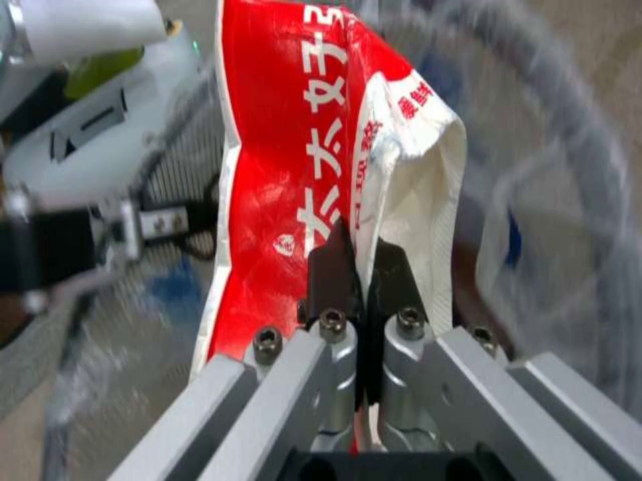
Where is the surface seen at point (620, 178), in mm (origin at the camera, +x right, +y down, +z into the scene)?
(547, -84, 594)

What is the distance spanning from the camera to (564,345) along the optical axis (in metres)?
0.451

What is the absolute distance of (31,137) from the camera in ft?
2.093

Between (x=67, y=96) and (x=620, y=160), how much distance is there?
1.082m

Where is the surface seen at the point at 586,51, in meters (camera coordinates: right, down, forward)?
(0.637, -0.340, 0.783)

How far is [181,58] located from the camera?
68.7 centimetres

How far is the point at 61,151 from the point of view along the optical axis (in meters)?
0.636

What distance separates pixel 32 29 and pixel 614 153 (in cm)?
100.7

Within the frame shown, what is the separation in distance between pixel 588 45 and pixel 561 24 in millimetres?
106

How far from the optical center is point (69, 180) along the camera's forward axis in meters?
0.617

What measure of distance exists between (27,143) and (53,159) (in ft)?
0.188

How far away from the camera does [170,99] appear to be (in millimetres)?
666

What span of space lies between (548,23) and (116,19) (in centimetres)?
102.8

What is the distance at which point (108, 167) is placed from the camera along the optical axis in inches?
24.77

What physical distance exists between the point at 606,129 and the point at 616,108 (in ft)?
0.169

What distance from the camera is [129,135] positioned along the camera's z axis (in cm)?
64.2

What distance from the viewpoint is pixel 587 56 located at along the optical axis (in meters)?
0.775

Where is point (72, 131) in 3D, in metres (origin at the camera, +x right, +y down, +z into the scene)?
(-0.502, -0.162, 0.648)
